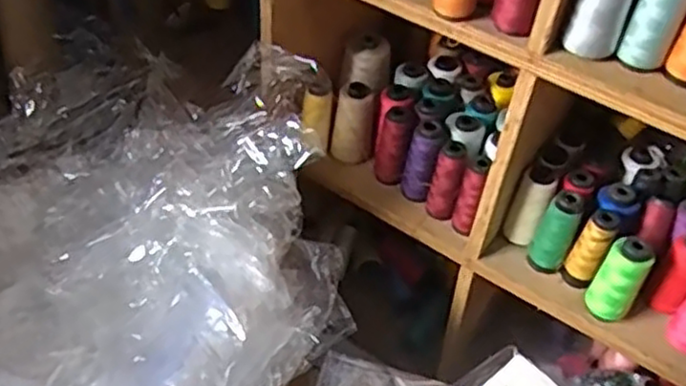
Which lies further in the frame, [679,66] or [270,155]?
[270,155]

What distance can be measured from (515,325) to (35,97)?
77.9 centimetres

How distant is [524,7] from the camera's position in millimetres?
670

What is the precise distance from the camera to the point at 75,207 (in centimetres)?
87.7

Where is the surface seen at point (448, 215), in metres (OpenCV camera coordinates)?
(0.140, 0.030, 0.935)

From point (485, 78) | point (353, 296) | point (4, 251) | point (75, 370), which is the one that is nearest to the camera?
point (75, 370)

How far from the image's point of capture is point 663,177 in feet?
2.874

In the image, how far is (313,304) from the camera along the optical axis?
0.799 m

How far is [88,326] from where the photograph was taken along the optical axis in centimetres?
79.5

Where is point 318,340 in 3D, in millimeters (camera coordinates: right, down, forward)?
(-27, 163, 775)

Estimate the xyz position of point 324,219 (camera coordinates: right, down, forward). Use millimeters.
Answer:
(-33, 47, 1255)

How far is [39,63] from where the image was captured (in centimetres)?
92.1

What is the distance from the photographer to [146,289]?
77.9 centimetres

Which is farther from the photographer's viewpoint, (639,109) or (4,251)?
(4,251)

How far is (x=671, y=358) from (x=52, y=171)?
817 mm

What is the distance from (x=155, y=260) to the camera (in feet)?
2.442

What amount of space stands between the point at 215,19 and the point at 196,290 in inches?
23.91

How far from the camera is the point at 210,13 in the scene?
121.9cm

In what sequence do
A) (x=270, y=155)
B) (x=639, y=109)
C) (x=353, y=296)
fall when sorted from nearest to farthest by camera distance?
(x=639, y=109) < (x=270, y=155) < (x=353, y=296)

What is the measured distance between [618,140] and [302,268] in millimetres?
447

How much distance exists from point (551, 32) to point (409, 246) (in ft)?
1.899

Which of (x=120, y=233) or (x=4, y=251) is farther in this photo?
(x=4, y=251)

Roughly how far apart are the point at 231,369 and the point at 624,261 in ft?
1.470
